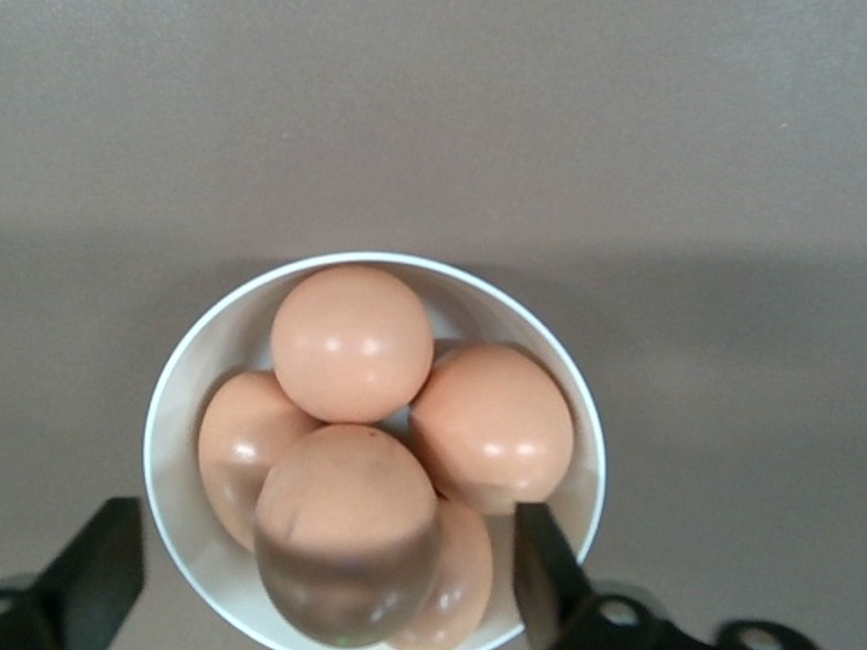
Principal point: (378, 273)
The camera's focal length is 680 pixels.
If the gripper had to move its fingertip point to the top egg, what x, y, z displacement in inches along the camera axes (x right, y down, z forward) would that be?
(0.2, -0.2, -0.7)

